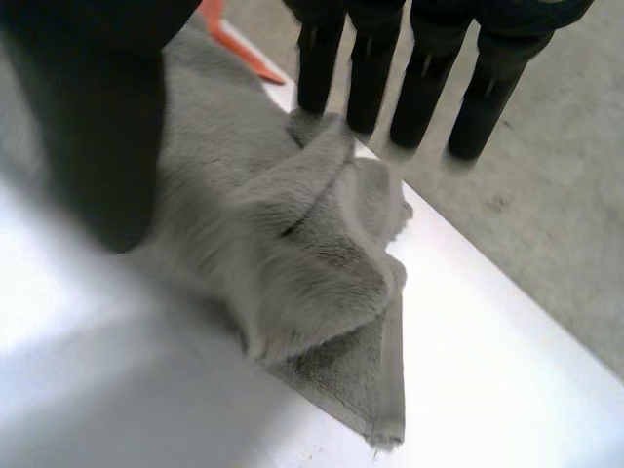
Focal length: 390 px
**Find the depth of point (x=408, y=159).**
66.3 centimeters

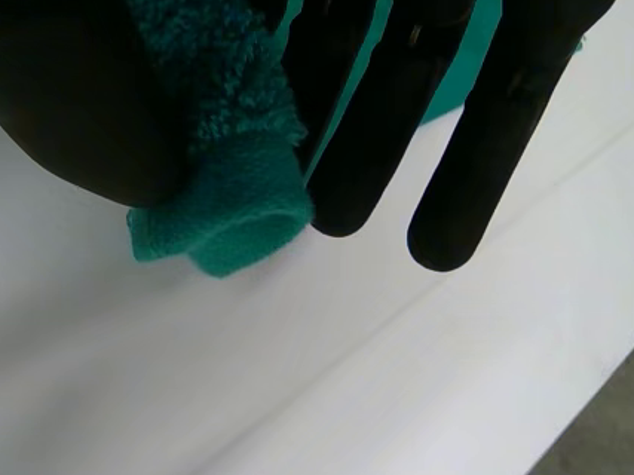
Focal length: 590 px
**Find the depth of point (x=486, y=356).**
29.7 centimeters

